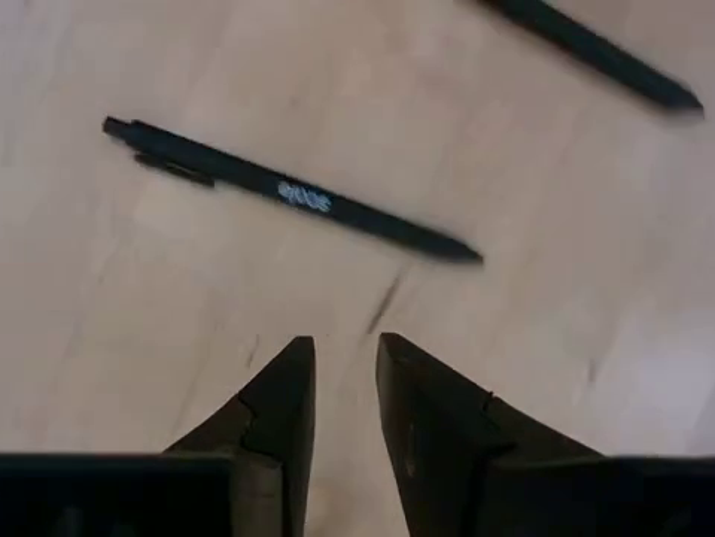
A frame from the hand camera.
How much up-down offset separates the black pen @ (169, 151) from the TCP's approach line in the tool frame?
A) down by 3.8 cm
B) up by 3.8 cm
B)
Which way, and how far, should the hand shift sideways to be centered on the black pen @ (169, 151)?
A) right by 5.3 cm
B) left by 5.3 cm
B)
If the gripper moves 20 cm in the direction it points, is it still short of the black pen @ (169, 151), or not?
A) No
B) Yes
A)
